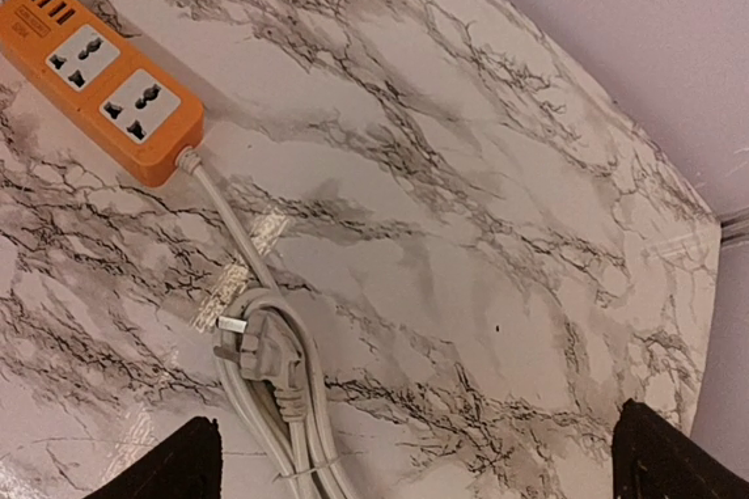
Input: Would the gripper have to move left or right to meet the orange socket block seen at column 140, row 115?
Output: Pretty sure it's left.
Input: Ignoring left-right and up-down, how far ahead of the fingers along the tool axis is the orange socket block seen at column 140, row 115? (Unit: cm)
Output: Close to 14.3 cm.
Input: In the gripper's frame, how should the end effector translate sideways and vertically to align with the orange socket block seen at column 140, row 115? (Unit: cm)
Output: It's 13.8 cm to the left and 4.7 cm up.
